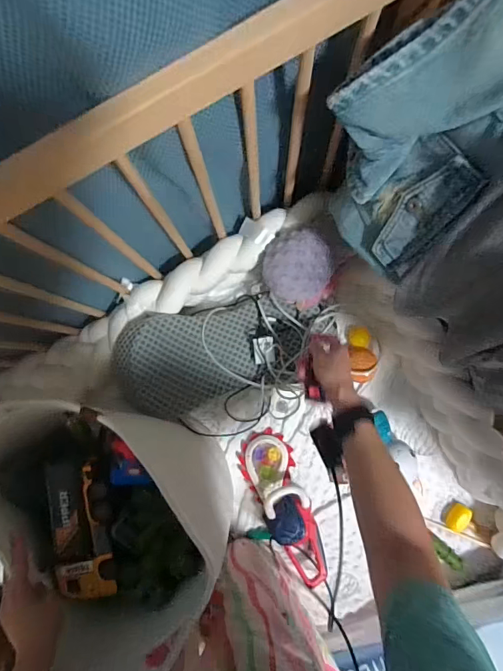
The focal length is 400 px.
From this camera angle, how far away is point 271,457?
773 millimetres

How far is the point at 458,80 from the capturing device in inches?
13.86

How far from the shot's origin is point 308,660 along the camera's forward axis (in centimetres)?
50.6

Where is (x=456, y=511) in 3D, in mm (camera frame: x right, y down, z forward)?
(384, 333, 746)

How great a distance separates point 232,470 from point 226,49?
0.66 metres

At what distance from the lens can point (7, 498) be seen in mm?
538

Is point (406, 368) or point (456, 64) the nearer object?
point (456, 64)

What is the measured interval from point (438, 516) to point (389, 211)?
589 millimetres

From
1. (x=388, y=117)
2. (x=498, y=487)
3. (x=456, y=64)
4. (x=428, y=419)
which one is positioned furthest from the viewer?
(x=428, y=419)

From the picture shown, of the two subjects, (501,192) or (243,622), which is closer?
(501,192)

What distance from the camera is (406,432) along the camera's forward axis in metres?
0.77

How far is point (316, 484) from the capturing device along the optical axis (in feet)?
2.57

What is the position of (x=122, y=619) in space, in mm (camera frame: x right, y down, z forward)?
(-185, 409, 549)

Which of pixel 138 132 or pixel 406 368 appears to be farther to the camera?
pixel 406 368

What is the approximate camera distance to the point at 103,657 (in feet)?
1.71

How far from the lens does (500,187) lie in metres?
0.37

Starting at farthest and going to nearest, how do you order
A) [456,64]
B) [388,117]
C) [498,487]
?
[498,487] > [388,117] > [456,64]

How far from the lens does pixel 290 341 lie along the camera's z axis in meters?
0.74

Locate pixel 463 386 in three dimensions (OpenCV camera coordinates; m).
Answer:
(0.343, 0.085, 0.657)

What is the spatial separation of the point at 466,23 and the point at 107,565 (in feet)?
2.39

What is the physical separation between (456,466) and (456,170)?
55.2 centimetres

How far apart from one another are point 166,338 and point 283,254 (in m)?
0.24

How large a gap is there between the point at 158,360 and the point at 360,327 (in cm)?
38.2
